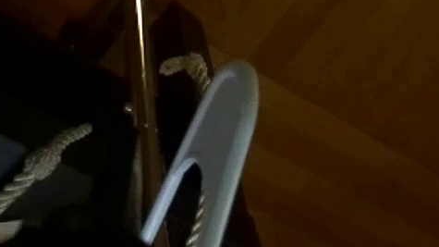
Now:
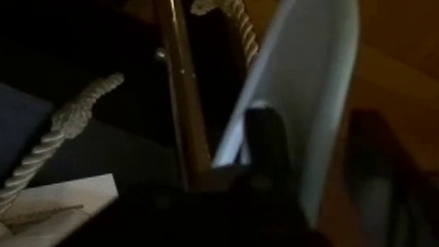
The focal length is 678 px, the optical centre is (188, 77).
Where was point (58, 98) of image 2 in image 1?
[31, 142]
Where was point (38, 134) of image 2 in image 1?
[11, 174]
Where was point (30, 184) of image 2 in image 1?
out of view
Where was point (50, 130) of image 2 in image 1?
[22, 171]
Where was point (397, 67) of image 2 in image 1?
[354, 133]
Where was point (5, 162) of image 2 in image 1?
out of view
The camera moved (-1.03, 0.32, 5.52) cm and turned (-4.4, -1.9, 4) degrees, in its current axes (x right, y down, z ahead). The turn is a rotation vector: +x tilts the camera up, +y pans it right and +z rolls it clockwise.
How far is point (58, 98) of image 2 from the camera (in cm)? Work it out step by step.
In image 1: (31, 142)
Lens distortion: small
Without the rotation = (31, 142) rotated by (4.4, 1.9, -4) degrees = (58, 99)
Parallax in y = 99 − 98 = 1 px, too small to triangulate
Depth ≈ 41.5 cm
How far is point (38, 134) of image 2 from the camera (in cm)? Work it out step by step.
In image 1: (11, 174)
Lens distortion: small
Without the rotation = (11, 174) rotated by (4.4, 1.9, -4) degrees = (41, 132)
Parallax in x = 41 − 38 = 3 px, too small to triangulate
Depth ≈ 41.9 cm
